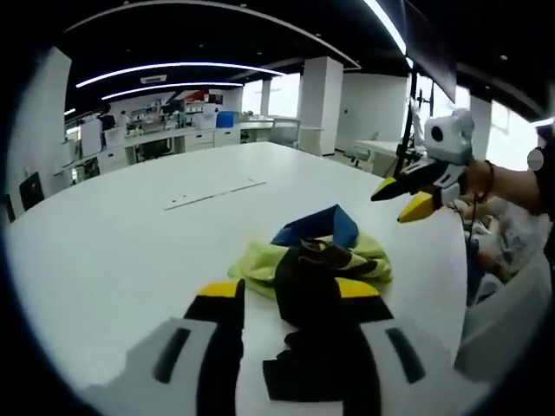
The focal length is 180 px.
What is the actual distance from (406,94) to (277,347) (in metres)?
5.18

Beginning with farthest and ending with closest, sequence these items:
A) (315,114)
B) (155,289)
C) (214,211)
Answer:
1. (315,114)
2. (214,211)
3. (155,289)

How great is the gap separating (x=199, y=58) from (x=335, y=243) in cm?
534.2

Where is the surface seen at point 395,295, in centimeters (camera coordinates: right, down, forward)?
(15.4, 12.9, 20.1)

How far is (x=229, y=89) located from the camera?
617.0 centimetres

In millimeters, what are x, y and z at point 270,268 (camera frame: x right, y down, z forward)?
(-16, 71, 196)

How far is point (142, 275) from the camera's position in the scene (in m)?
0.20

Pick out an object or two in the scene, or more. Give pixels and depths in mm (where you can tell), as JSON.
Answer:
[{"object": "white column", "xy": [319, 104], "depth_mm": 3823}, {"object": "white table", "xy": [104, 243]}, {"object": "blue band", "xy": [316, 227]}]

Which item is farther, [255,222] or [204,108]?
[204,108]

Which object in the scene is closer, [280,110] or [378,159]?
[378,159]

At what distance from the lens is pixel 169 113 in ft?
13.99

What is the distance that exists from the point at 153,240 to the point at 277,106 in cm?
636.4

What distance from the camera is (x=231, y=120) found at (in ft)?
7.64

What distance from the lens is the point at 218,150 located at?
0.93m

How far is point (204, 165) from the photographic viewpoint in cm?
67.3

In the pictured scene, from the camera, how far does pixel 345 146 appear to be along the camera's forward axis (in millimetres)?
4882

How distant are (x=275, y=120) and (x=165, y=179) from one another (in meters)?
2.42

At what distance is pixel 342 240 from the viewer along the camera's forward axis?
234 millimetres
